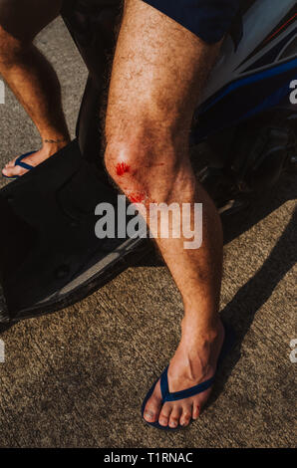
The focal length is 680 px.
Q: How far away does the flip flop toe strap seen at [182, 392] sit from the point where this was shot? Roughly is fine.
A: 1.14 m.
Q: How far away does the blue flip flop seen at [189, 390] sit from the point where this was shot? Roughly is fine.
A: 1.14 m.
